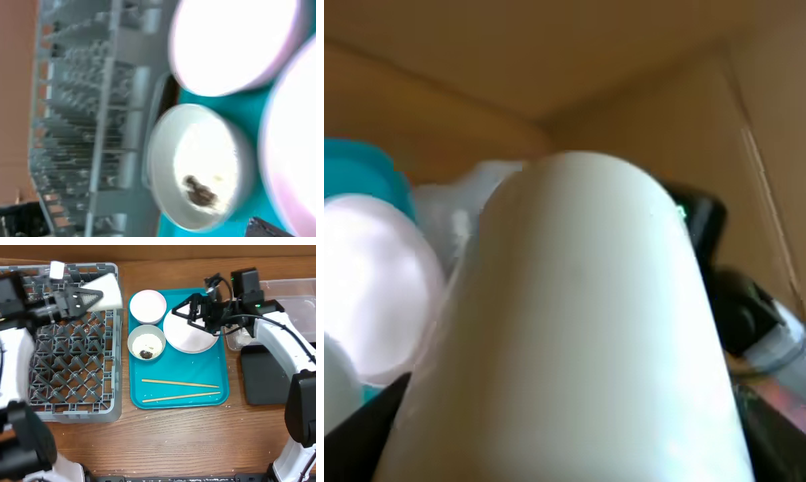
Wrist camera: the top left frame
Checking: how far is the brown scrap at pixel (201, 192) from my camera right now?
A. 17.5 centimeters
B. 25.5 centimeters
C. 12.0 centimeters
B
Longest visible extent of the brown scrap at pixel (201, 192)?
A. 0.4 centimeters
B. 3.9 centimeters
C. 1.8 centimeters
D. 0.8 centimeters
B
